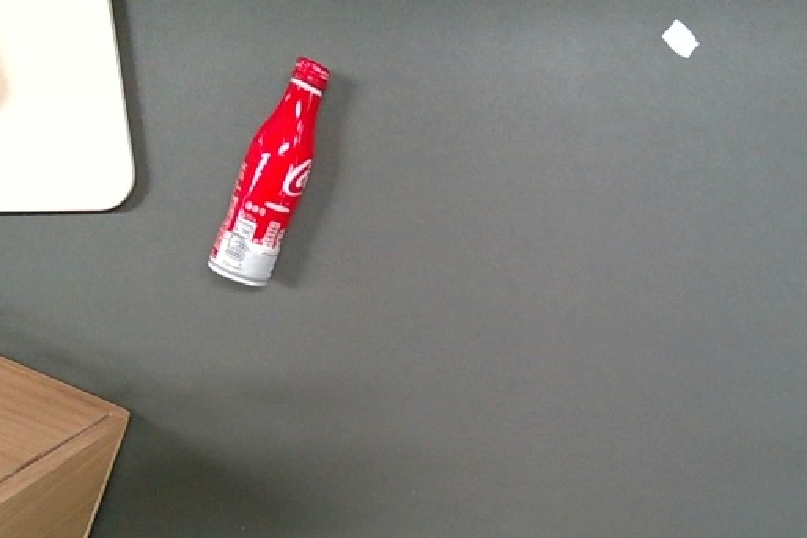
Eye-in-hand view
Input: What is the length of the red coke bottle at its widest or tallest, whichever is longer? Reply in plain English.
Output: It measures roughly 18.5 cm.
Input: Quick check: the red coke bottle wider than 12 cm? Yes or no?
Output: No.
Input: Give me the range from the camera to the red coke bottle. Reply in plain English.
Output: The red coke bottle sits about 48.2 cm away.
